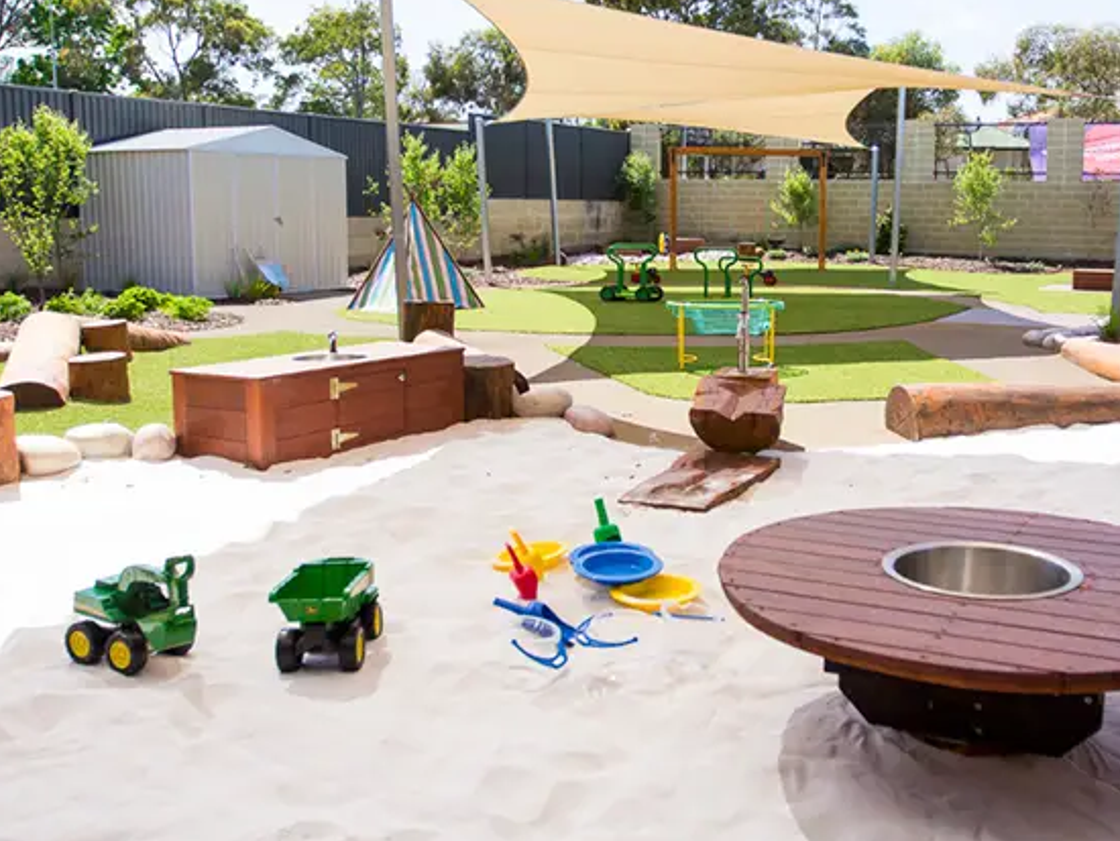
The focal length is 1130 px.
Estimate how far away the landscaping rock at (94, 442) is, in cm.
527.3
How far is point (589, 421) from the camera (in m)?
6.301
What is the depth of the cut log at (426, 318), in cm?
784.8
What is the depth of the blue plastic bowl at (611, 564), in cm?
377.7
